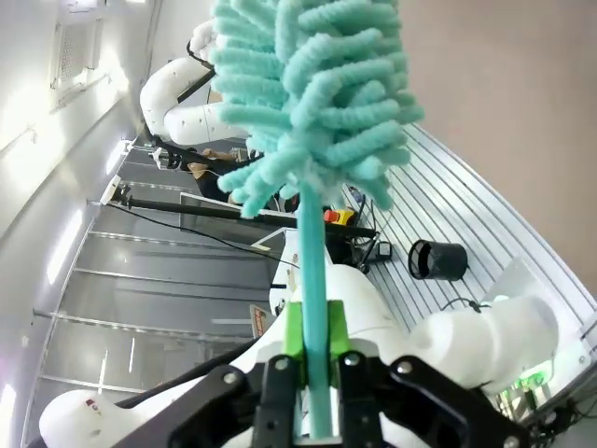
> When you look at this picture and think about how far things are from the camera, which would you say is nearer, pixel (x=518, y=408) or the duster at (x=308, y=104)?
The duster at (x=308, y=104)
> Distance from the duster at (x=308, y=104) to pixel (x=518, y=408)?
58.4 cm
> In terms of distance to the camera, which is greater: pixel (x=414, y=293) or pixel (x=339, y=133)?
Pixel (x=414, y=293)
